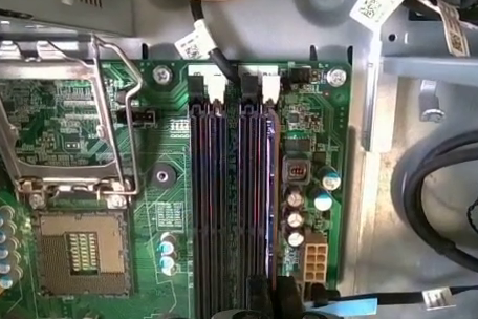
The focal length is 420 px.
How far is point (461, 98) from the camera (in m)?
0.187
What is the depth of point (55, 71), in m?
0.146
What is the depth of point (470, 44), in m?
0.172
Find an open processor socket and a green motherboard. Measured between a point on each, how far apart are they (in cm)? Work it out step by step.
Open processor socket: at (81, 243), depth: about 18.8 cm
Green motherboard: at (159, 217), depth: about 18.7 cm
Offset across the image: about 3.8 cm
Depth offset = 18.8 - 18.7 = 0.1 cm
Total distance = sqrt(offset across the image^2 + depth offset^2) = sqrt(3.8^2 + 0.1^2) = 3.8 cm
